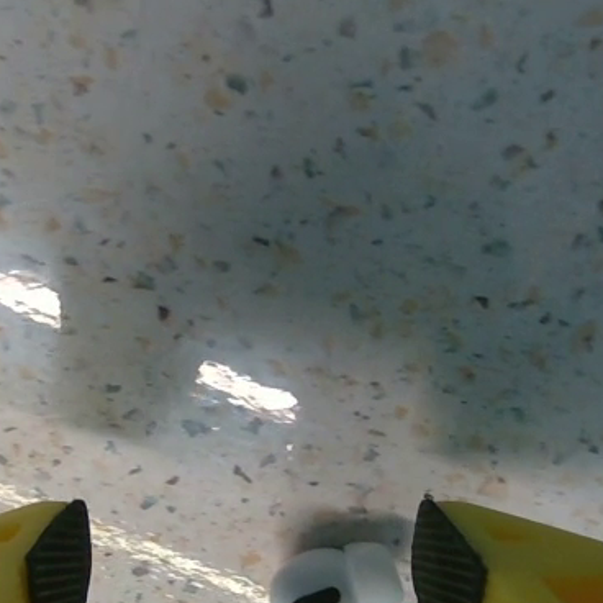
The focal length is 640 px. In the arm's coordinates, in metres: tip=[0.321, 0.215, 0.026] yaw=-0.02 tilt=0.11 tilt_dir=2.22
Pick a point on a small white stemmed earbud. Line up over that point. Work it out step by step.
Small white stemmed earbud: pixel (330, 590)
Spot straight below the gripper: (254, 465)
Gap right in the picture ≈ 0.012 m
Gap up in the picture ≈ -0.015 m
Picture right, in the arm's axes = (cos(yaw), sin(yaw)) = (cos(-0.02), sin(-0.02)) = (1.000, -0.020)
Picture up, in the arm's axes = (-sin(yaw), cos(yaw)) = (0.020, 1.000)
Move = gap right × picture right + gap up × picture up = 0.012 × (1.000, -0.020) + (-0.015) × (0.020, 1.000) = (0.012, -0.015) m
New position = tip + move = (0.321, 0.215) + (0.012, -0.015) = (0.333, 0.200) m
Length of the move = √(0.012² + (-0.015)²) = 0.019 m
Already lined up (within 0.02 m)? 0.019 < 0.02, so yes
